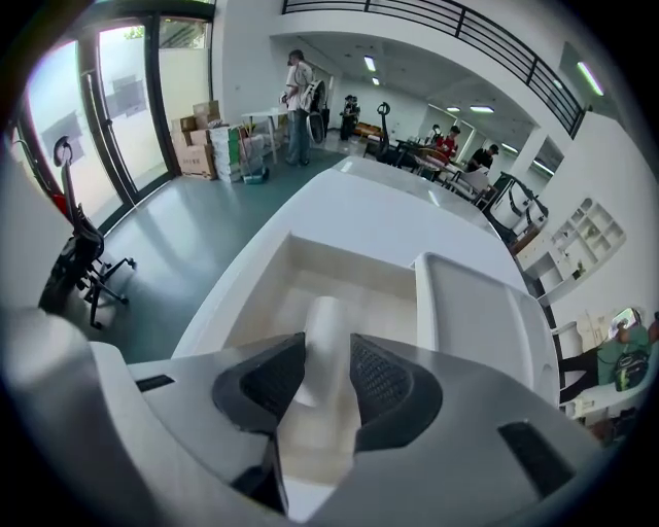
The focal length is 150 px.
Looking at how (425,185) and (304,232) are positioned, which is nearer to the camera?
(304,232)

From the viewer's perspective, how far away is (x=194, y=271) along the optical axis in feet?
3.101

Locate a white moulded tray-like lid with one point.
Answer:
(485, 310)

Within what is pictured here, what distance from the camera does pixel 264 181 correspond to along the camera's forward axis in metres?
1.740

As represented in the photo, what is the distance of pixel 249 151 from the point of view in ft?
5.218

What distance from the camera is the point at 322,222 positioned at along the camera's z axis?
278mm

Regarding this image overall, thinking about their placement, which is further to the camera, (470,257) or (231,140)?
(231,140)

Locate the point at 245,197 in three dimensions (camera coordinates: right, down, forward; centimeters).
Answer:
(-92.6, -70.6, 151.5)

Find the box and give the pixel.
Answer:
(242, 283)

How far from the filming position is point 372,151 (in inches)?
106.80

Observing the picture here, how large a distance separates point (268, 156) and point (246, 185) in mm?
1056

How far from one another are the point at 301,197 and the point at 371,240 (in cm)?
17.5

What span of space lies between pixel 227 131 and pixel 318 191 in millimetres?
1858

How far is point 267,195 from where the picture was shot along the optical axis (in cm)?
158.2

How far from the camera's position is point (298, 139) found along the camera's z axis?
1.838m

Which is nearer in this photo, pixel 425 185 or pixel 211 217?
pixel 425 185

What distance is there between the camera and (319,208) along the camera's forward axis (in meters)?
0.303

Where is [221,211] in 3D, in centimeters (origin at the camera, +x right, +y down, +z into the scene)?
(-108.1, -50.0, 133.6)

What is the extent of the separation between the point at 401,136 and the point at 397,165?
5069mm
